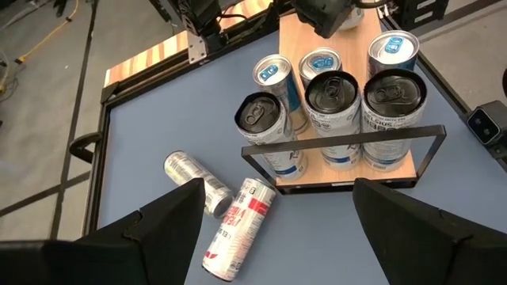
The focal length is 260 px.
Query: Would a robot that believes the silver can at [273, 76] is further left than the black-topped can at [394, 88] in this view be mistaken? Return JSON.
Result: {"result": "no"}
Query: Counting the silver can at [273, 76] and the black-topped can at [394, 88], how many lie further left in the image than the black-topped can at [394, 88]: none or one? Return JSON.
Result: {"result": "one"}
